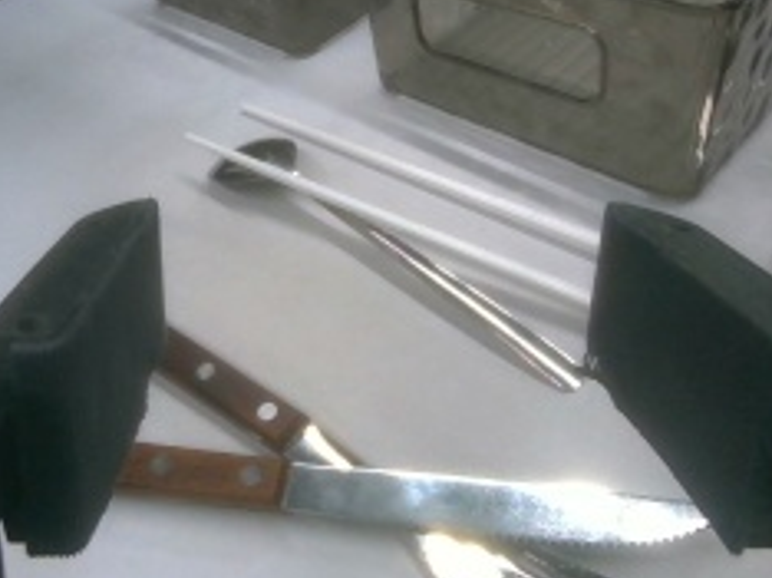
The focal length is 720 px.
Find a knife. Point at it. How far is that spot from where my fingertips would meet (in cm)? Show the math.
Where the fingertips would meet: pixel (369, 241), depth ≈ 11.2 cm
Knife: pixel (569, 513), depth ≈ 17.7 cm
Ahead = object depth - fingertip depth = 17.7 - 11.2 = 6.5 cm
Right of the fingertips ≈ 5.5 cm
Down from the fingertips ≈ 7.2 cm
Total distance = sqrt(ahead^2 + right^2 + down^2) = sqrt(6.5^2 + 5.5^2 + 7.2^2) = 11.2 cm
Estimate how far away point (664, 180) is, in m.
0.25
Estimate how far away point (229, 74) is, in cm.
38.3
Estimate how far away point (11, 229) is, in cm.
31.8
